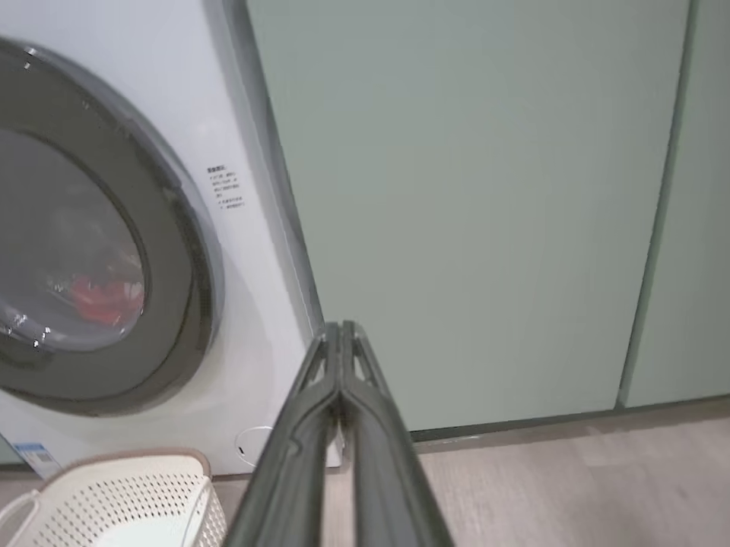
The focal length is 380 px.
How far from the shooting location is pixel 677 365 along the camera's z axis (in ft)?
1.854

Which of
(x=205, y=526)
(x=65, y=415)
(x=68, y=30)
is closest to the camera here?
(x=68, y=30)

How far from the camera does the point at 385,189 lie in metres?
0.443

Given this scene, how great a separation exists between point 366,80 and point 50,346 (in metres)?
0.576

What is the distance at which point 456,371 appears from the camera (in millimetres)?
558

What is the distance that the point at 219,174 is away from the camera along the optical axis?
0.416 meters

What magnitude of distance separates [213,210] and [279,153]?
101mm

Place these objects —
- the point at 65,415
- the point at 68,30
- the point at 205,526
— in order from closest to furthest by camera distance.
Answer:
the point at 68,30, the point at 205,526, the point at 65,415

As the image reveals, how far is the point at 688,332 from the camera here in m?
0.540

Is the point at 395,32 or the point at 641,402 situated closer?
the point at 395,32

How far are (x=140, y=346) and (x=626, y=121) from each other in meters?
0.652

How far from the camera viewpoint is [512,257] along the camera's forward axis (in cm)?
48.5

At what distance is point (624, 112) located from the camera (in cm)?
41.9

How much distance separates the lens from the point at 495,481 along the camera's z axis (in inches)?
23.73

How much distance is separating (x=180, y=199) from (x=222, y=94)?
0.116 m

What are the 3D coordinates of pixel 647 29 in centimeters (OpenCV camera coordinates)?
(27.5, -23.9, 38.6)

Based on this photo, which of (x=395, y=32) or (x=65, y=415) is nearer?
(x=395, y=32)

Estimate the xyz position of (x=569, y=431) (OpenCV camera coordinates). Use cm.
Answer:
(37.1, 28.7, 67.2)

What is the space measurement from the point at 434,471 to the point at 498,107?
57.1 cm

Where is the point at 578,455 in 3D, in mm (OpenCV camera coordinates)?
(363, 310, 627)

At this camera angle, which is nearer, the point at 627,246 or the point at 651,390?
the point at 627,246

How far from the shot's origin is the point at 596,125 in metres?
0.424

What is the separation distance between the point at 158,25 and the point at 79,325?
46.5cm
